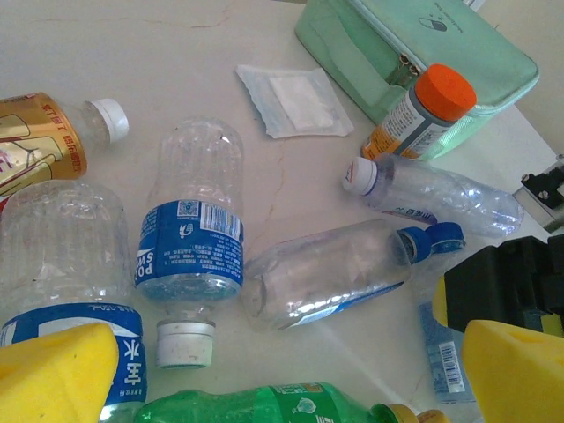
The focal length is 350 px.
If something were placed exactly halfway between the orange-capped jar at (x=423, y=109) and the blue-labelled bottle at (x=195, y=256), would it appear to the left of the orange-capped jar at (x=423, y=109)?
yes
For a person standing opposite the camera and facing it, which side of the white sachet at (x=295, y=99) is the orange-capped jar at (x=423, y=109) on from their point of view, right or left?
left
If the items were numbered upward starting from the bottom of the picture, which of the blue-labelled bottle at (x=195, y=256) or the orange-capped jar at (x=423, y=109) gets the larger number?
the orange-capped jar
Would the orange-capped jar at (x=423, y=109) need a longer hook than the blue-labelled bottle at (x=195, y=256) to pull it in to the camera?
yes
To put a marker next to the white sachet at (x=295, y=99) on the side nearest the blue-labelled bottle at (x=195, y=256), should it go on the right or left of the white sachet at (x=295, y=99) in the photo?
left
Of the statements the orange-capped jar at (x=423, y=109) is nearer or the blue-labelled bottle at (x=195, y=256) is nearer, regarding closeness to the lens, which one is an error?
the orange-capped jar is nearer
